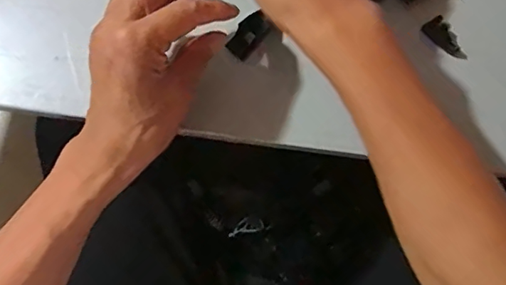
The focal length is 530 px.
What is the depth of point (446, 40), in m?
0.374
